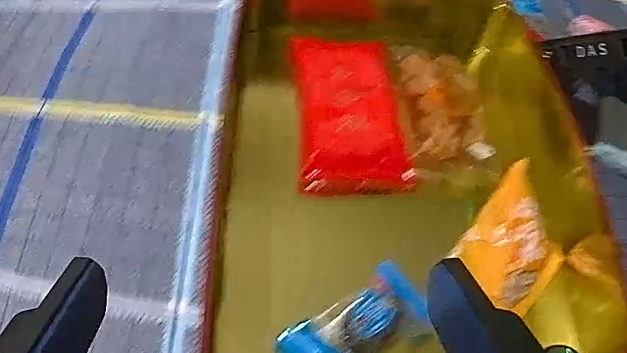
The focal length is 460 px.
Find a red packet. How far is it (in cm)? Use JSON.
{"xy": [352, 141], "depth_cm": 23.3}
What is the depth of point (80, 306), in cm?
9.2
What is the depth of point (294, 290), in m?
0.20
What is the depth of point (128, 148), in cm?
24.5
